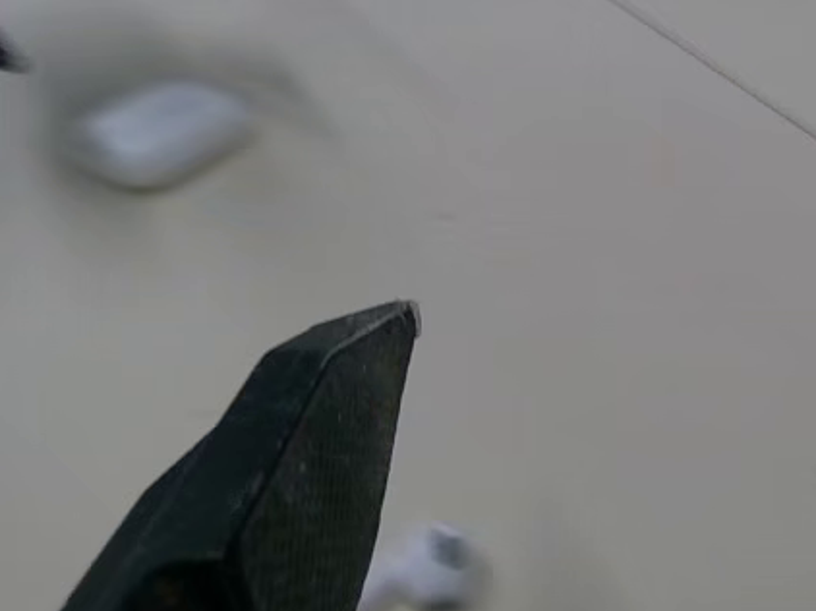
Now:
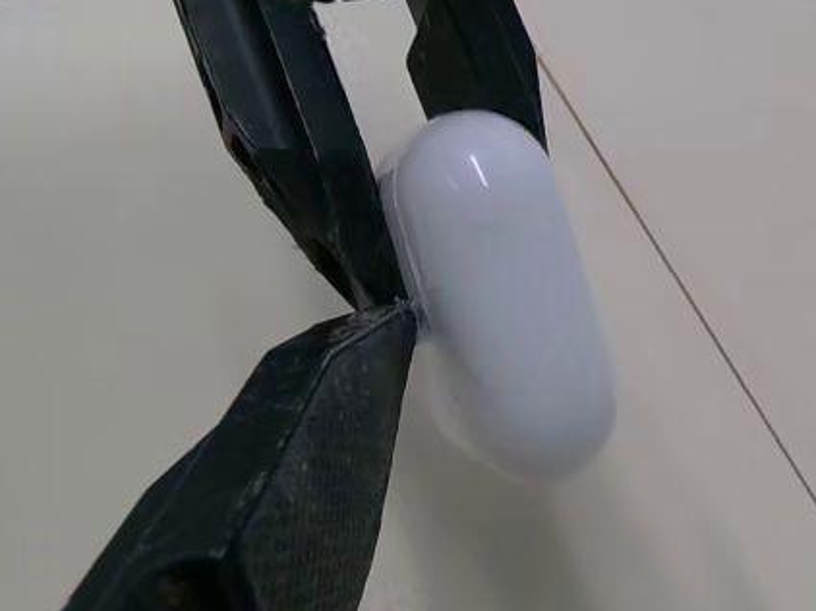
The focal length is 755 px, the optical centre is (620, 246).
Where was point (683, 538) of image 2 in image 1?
[601, 122]
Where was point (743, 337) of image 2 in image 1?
[644, 14]
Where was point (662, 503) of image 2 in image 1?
[581, 108]
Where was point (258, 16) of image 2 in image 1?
out of view
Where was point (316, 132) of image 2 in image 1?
moved
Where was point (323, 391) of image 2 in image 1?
on the gripper
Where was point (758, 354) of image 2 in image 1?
[658, 20]
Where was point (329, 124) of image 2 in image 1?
moved
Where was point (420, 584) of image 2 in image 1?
[393, 175]
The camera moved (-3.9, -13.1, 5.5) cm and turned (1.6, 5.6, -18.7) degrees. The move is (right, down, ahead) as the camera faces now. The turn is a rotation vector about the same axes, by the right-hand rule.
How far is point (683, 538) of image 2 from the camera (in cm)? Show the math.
Same point in image 1: (601, 122)
Lens distortion: small
With the camera's turn undone = (601, 122) rotated by (-1.6, -5.6, 18.7) degrees = (566, 131)
Disparity in y = 131 - 538 = -407 px
Pixels from centre = 131 - 246 = -115 px
Depth = (focal length * move down - pixels from centre * move ahead) / disparity = (755 * (-13.1) - (-115) * 5.5) / (-407) = (-9890.5 - (-632.5)) / (-407) = -9258 / (-407) = 22.7 cm
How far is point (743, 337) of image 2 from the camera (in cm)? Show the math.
Same point in image 1: (644, 14)
Lens distortion: small
With the camera's turn undone = (644, 14) rotated by (-1.6, -5.6, 18.7) degrees = (641, 45)
Disparity in y = 45 - 337 = -292 px
Pixels from centre = 45 - 246 = -201 px
Depth = (focal length * move down - pixels from centre * move ahead) / disparity = (755 * (-13.1) - (-201) * 5.5) / (-292) = (-9890.5 - (-1105.5)) / (-292) = -8785 / (-292) = 30.1 cm
